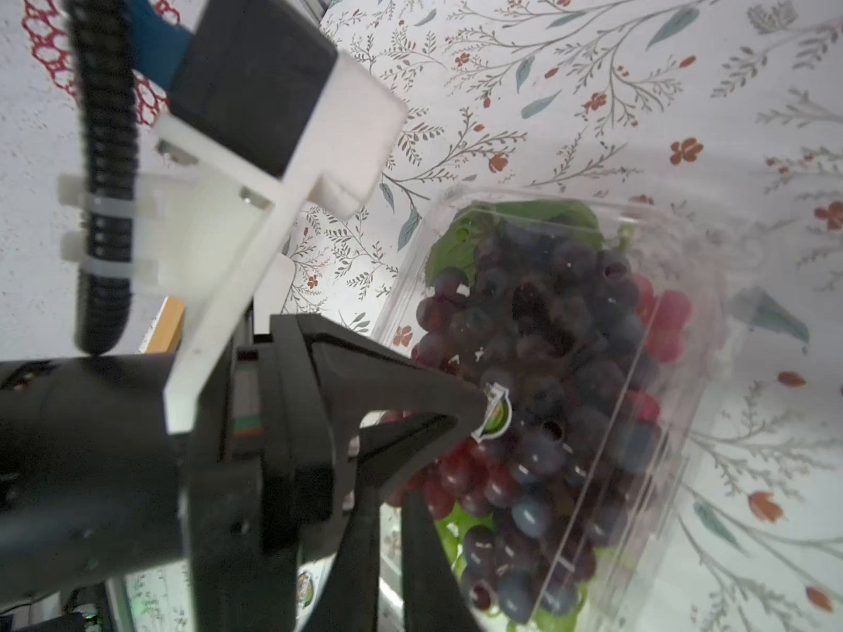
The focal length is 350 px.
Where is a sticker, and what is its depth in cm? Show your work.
Position in the image: (497, 409)
Edge pixels: (488, 439), (502, 386)
Size in the image = sqrt((502 - 488)**2 + (439 - 386)**2) = 55 px
Actual size ~ 2.2 cm
Distance = focal length * actual size / size in the image = 350 * 2.2 / 55 = 14.0 cm
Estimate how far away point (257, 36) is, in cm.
6.9
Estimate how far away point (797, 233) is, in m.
0.178
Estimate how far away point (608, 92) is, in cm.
25.3
